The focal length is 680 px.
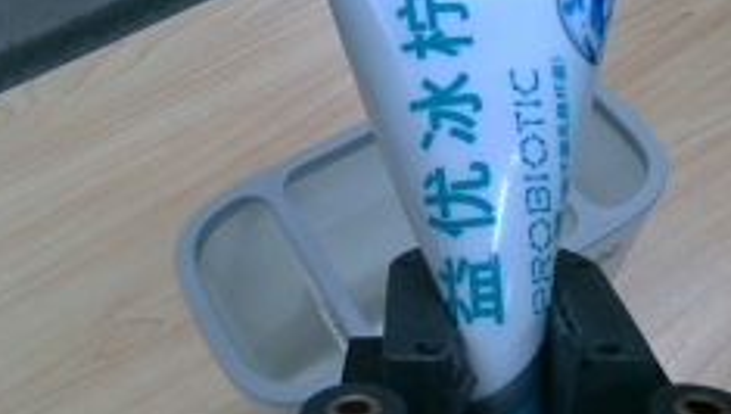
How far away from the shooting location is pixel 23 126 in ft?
1.31

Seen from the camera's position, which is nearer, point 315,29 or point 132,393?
point 132,393

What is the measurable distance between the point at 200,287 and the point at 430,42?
13.9 centimetres

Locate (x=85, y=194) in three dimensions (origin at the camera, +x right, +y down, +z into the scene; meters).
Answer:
(-0.145, -0.005, 0.366)

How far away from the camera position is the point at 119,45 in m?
0.43

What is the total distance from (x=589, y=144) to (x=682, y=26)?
0.21 meters

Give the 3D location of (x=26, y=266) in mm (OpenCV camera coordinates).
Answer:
(-166, 30, 345)

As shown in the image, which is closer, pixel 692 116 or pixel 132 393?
pixel 132 393

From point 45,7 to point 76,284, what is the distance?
4.025 ft

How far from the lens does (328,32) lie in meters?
0.42

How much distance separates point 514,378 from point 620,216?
126 millimetres

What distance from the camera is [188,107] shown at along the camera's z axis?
0.39 metres

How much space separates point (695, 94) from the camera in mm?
365

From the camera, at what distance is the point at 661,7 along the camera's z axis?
1.327 ft

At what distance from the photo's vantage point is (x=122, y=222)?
1.163 ft

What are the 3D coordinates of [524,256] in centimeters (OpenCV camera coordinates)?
(2.0, 0.6, 8.4)

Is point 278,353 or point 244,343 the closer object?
point 244,343

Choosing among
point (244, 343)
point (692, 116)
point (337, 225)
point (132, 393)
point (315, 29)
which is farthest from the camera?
point (315, 29)

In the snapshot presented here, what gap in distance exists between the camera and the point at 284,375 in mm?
209

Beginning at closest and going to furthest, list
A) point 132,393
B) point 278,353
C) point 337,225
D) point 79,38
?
point 278,353
point 337,225
point 132,393
point 79,38

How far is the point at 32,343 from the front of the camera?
0.32 meters

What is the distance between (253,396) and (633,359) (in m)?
0.13

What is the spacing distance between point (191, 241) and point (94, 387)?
0.14 m
